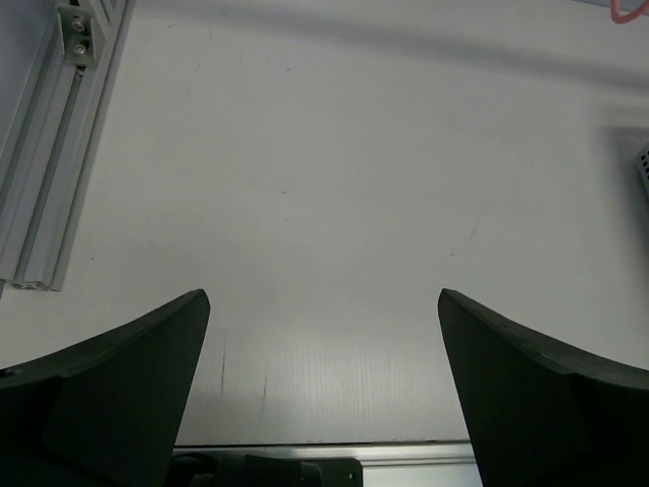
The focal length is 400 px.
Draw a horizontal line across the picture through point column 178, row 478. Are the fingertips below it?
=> no
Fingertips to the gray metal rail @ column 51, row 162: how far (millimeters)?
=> 383 millimeters
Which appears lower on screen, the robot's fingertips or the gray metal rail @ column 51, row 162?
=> the robot's fingertips
